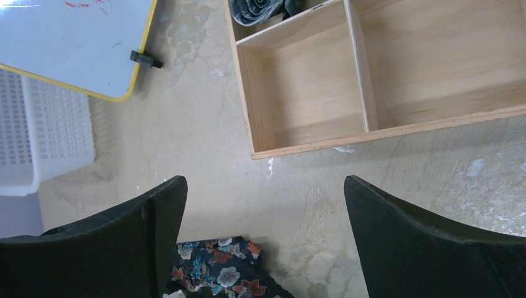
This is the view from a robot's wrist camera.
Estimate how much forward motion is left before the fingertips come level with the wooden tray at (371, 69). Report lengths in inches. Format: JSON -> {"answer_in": 5.0}
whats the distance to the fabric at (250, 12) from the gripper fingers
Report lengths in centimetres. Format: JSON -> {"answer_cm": 17.0}
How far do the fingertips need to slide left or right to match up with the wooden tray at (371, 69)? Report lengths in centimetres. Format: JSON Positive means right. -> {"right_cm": 9.5}
